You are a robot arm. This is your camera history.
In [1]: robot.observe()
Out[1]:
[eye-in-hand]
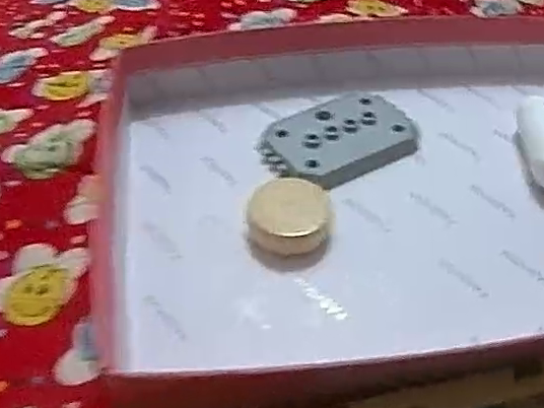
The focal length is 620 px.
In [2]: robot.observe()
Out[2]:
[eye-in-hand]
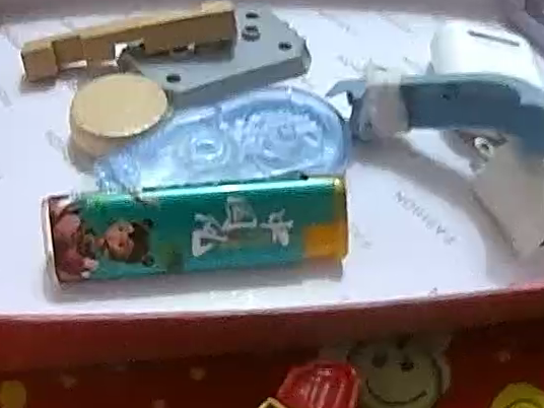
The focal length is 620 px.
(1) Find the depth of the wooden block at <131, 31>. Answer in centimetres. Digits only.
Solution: 20
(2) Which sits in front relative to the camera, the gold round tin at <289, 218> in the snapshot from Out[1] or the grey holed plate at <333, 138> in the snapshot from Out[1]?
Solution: gold round tin
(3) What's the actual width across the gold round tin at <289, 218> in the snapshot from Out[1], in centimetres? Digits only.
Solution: 3
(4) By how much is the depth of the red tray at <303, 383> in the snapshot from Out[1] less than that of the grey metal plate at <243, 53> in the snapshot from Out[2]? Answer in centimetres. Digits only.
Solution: 4
